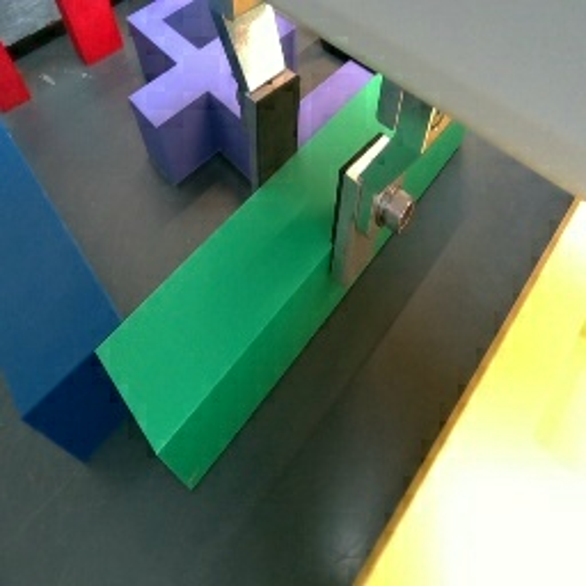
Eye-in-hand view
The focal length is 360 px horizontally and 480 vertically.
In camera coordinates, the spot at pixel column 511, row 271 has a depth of 17 cm.
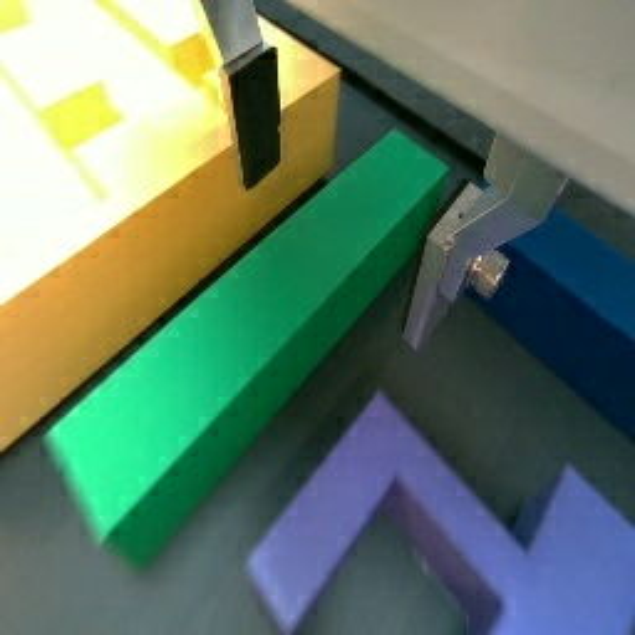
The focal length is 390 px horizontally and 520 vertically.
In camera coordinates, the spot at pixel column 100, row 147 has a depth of 17 cm.
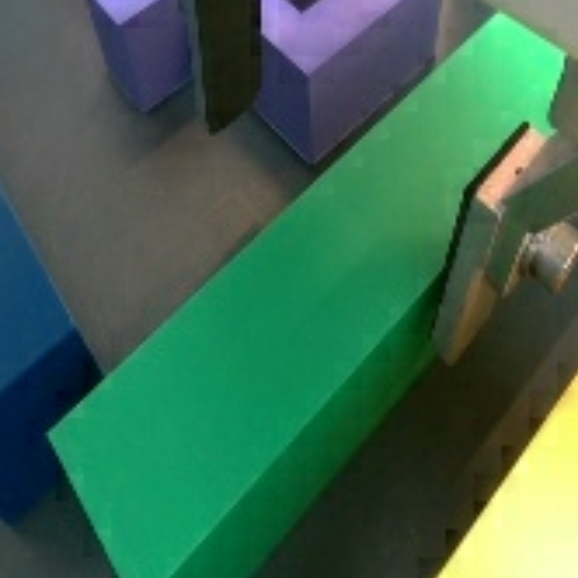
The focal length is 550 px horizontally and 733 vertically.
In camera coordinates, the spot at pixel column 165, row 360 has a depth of 12 cm.
